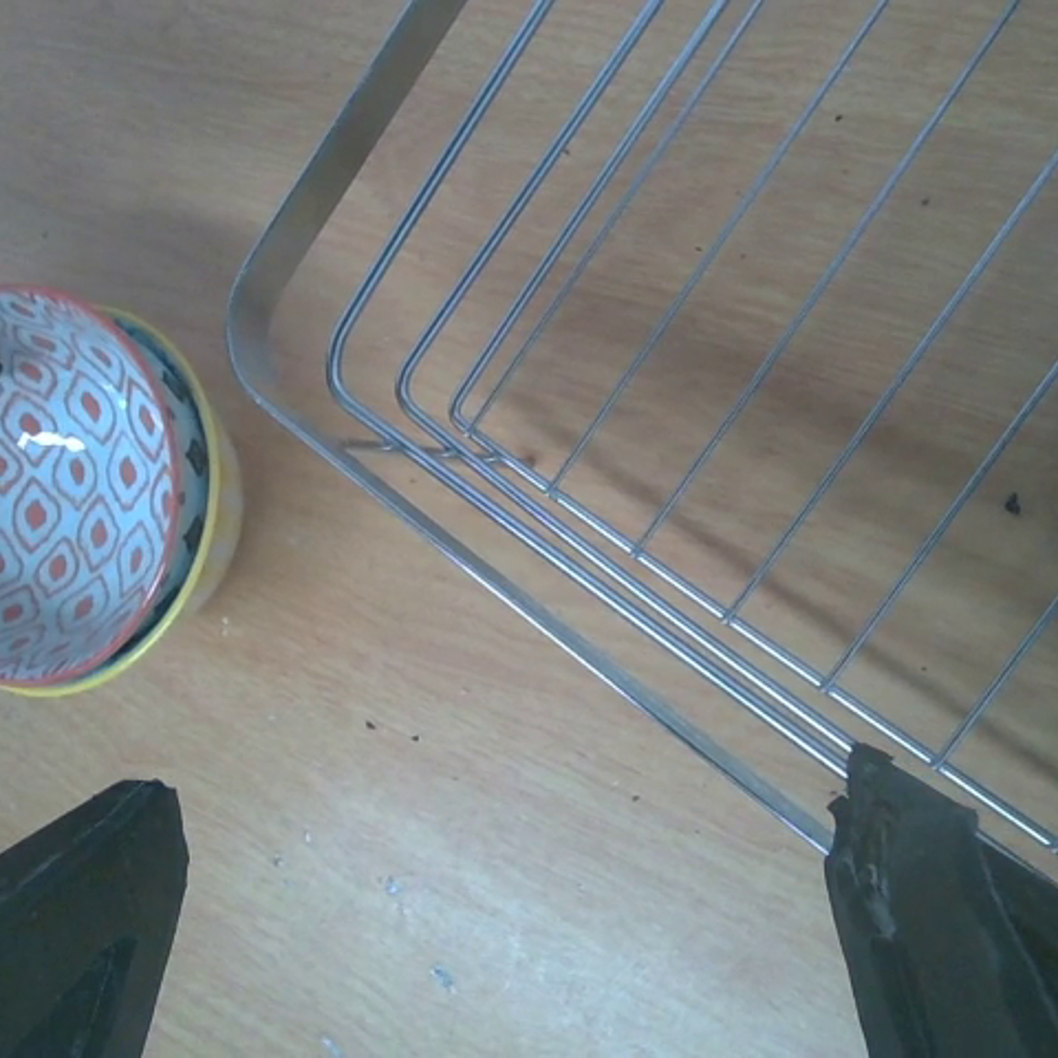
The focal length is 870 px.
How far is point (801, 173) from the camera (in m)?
0.258
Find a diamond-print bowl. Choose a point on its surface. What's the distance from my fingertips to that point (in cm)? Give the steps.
Where the fingertips would meet: pixel (506, 830), depth ≈ 9.5 cm
Diamond-print bowl: pixel (18, 497), depth ≈ 27.9 cm
Ahead = object depth - fingertip depth = 27.9 - 9.5 = 18.4 cm
Right of the fingertips ≈ -15.7 cm
Down from the fingertips ≈ -4.2 cm
Straight-line distance = sqrt(ahead^2 + right^2 + down^2) = sqrt(18.4^2 + (-15.7)^2 + (-4.2)^2) = 24.5 cm
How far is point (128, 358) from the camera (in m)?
0.245
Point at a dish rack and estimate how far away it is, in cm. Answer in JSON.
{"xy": [768, 369], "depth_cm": 25.4}
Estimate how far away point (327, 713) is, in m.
0.287
